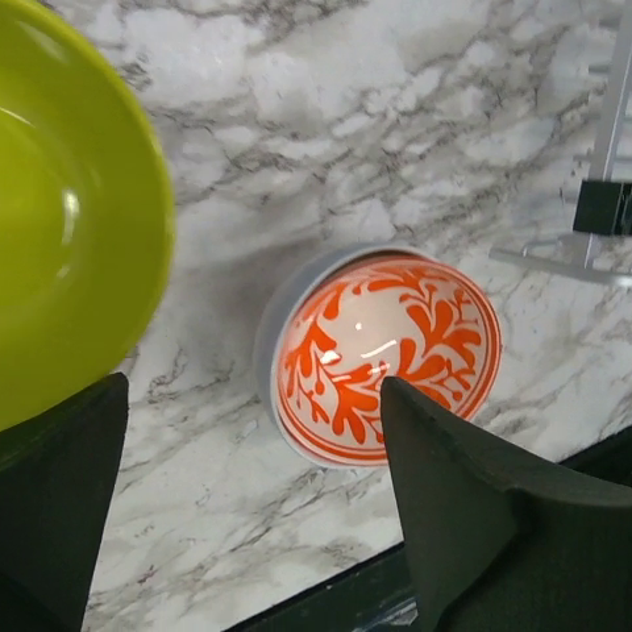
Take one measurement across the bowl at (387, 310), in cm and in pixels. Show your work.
True size ≈ 11.2 cm
Opposite edges: (268, 406), (481, 291)
Size in pixels = √((481 - 268)² + (406 - 291)²) = 242 px
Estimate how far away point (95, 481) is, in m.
0.121
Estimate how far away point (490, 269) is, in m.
0.360
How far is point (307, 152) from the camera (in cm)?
27.7
